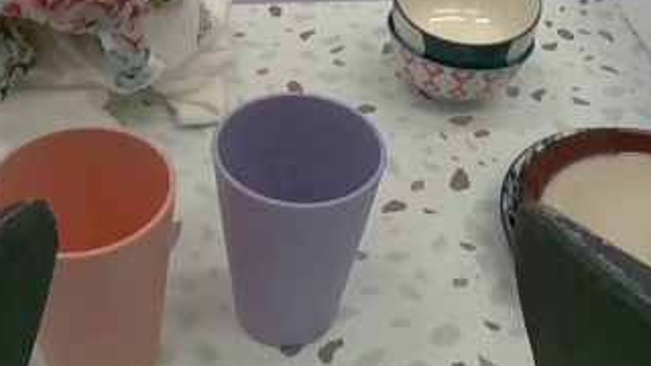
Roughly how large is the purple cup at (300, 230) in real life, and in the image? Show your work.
Actual size ≈ 14.1 cm
Opposite edges: (300, 94), (300, 344)
Apparent size = 344 - 94 = 250 px
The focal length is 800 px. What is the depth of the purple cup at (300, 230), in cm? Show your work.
Depth = focal length · actual size / apparent size = 800 · 14.1 / 250 = 45.1 cm
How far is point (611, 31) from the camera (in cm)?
75.9
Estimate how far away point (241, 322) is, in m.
0.455
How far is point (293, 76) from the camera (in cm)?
65.8
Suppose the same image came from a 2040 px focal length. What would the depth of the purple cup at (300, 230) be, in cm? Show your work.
Depth = focal length · actual size / apparent size = 2040 · 14.1 / 250 = 115.1 cm
